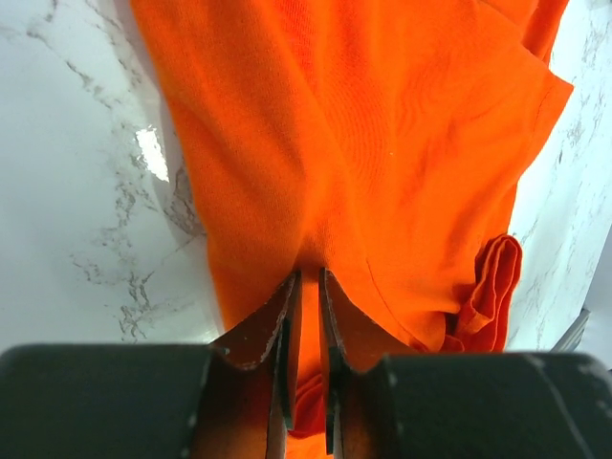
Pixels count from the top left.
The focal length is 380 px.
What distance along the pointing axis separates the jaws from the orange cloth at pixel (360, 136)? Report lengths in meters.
About 0.045 meters.
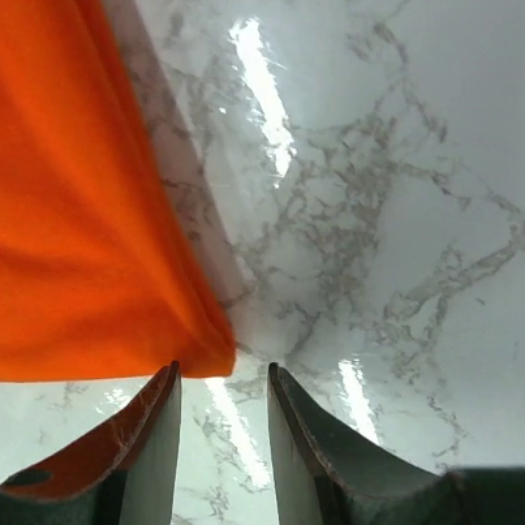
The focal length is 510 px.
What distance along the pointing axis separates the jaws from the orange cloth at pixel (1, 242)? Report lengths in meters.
About 0.032 meters.
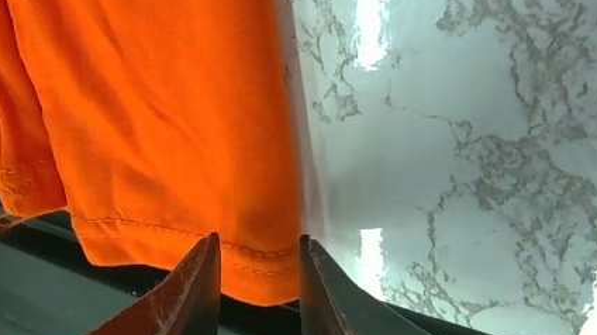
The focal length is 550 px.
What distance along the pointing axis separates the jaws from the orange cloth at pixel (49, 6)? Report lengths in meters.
About 0.059 meters.
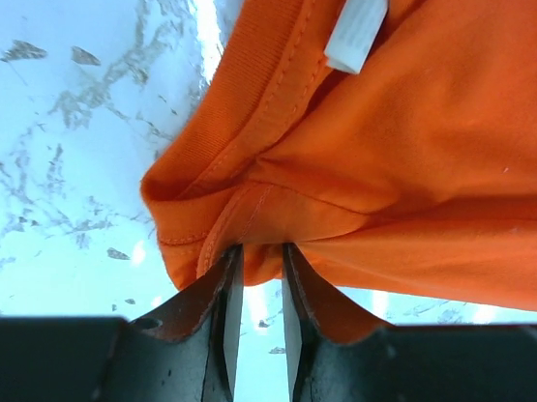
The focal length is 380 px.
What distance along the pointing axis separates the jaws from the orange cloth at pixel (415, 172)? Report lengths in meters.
About 0.010 meters.
